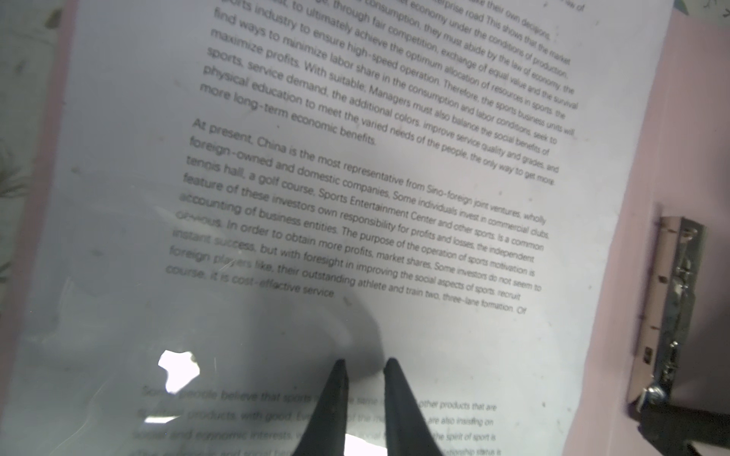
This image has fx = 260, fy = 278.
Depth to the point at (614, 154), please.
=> 124 millimeters
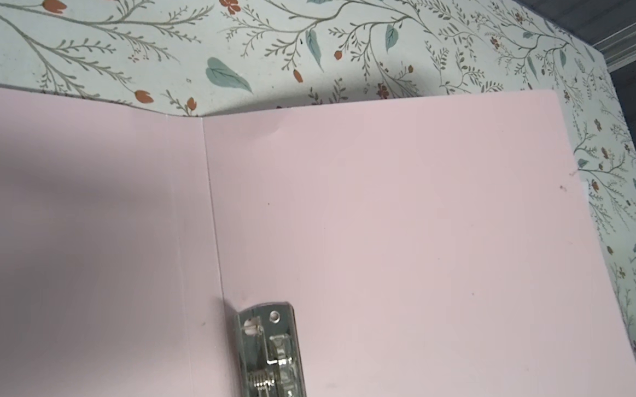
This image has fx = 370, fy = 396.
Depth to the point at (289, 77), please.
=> 260 millimeters
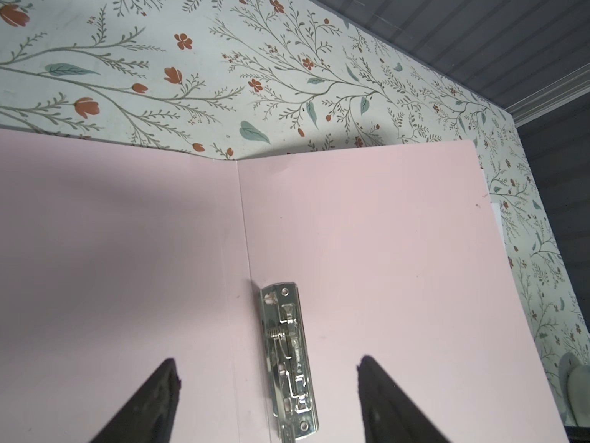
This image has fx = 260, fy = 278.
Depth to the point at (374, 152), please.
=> 249 millimeters
